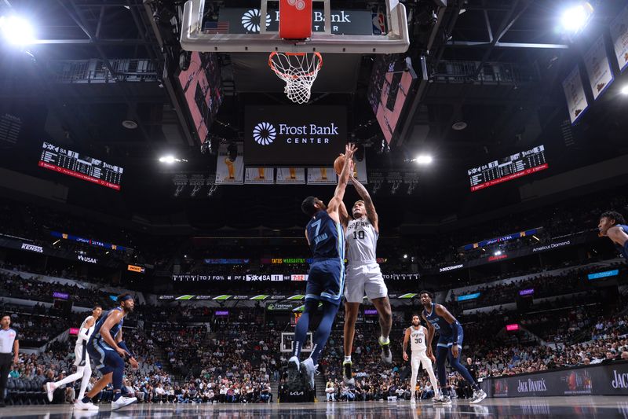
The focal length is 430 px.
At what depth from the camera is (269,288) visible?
37656mm

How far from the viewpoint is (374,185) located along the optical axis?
27781mm

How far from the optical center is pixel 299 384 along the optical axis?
642 cm

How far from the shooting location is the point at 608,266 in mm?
26516

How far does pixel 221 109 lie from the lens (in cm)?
2003

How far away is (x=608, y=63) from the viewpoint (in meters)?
11.8

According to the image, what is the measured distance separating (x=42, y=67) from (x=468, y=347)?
28279 mm

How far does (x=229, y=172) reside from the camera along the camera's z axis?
68.4ft

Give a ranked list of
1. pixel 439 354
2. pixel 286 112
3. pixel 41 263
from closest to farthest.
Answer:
pixel 439 354, pixel 286 112, pixel 41 263

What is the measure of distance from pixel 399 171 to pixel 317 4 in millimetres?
20012

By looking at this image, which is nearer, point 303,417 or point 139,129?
point 303,417

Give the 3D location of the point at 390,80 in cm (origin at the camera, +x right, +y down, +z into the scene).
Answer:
(234, -393, 1319)

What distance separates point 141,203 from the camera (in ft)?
114

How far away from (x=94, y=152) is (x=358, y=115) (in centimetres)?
1547

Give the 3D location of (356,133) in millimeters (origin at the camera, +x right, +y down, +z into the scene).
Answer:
(2191, -3899, 22125)

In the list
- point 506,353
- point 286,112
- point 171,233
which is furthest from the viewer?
point 171,233

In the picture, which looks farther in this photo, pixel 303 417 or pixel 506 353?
pixel 506 353

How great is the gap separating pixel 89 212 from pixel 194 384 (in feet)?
57.4

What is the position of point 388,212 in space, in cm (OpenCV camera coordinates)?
(623, 26, 3591)

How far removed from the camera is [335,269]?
16.7 ft

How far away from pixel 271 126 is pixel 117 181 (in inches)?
530

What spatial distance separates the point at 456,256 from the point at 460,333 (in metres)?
28.7

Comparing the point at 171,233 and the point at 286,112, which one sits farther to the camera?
the point at 171,233
